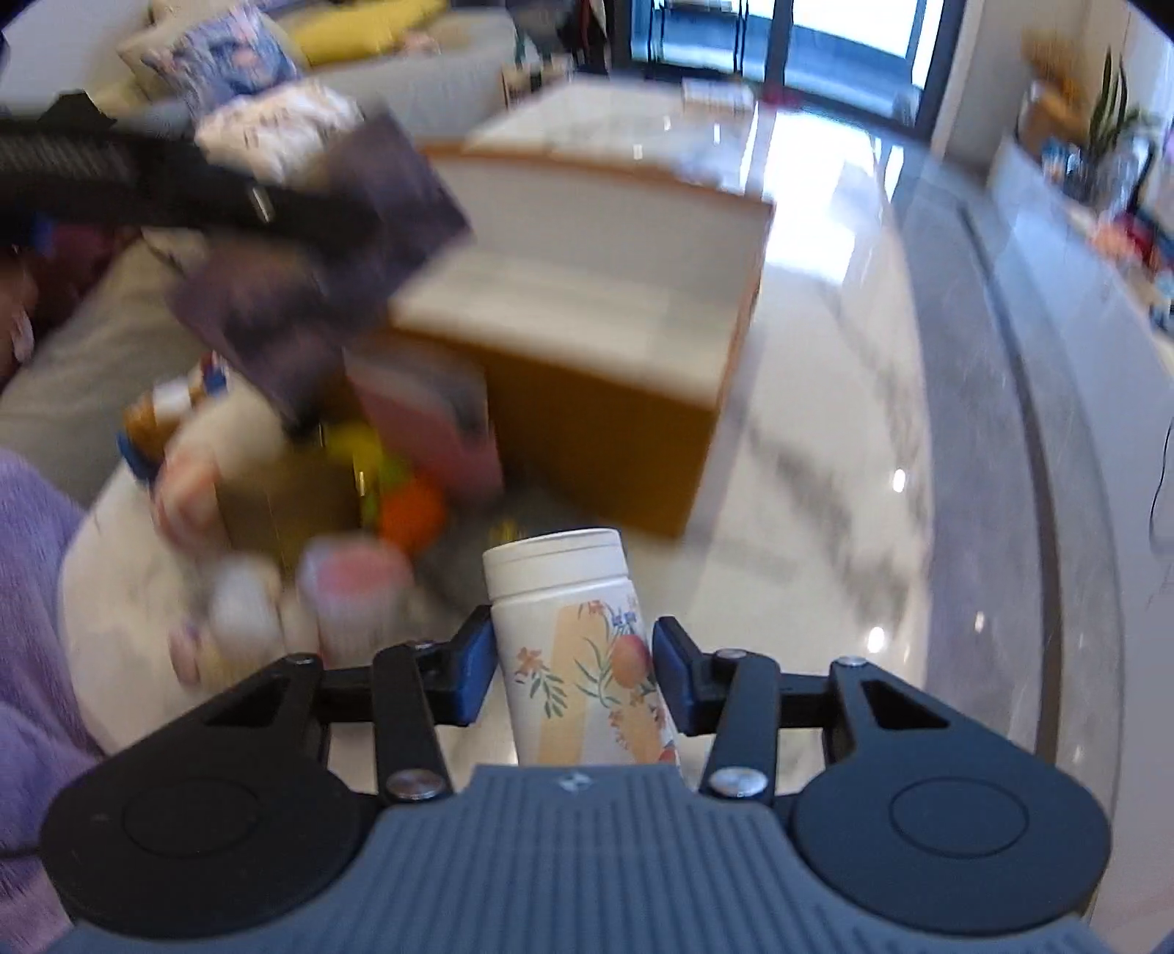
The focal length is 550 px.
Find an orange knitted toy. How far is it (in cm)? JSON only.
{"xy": [410, 514], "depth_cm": 27.3}
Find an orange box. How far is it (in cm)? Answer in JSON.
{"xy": [609, 432], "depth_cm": 24.4}
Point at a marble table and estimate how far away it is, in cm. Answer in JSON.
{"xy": [829, 456], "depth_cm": 34.2}
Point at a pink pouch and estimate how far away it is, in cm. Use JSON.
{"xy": [434, 412], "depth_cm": 23.8}
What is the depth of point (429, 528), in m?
0.28
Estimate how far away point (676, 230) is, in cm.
37.1
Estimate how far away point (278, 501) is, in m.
0.24
